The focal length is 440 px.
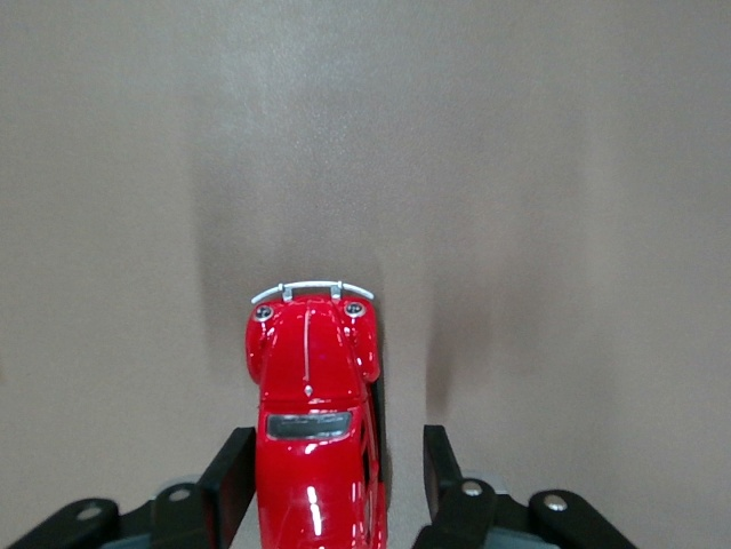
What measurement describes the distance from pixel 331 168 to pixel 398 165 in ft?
0.077

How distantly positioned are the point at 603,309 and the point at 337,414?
0.103 m

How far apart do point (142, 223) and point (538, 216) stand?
0.468 ft

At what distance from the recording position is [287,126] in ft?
0.510

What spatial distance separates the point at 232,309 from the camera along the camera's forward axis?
162 mm

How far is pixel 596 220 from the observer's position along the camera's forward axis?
157mm

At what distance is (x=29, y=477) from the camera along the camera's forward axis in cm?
16.9

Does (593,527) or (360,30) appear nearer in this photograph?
(593,527)

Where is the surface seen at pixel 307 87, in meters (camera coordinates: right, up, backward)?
(-0.021, 0.067, -0.154)

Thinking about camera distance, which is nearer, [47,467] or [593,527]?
[593,527]

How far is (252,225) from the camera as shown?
15.9 cm

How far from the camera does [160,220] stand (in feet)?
0.523

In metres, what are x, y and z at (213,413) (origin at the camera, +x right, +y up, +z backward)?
(-0.059, -0.050, -0.166)

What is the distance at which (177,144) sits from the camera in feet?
0.514

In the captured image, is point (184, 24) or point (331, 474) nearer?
point (331, 474)

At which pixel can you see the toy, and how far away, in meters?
[311,423], 0.133 meters

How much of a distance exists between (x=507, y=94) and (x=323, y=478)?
0.139 m

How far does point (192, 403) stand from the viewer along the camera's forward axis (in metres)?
0.166
